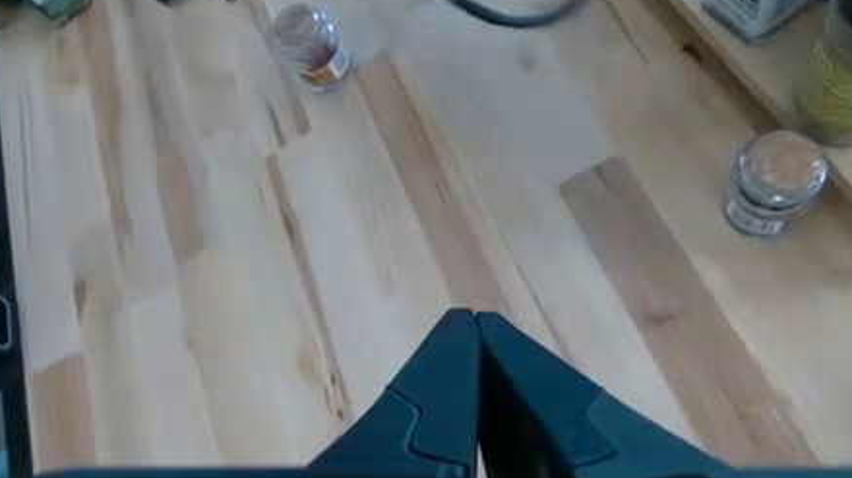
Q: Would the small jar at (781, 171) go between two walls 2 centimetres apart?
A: no
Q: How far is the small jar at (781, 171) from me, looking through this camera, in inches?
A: roughly 11.6 inches
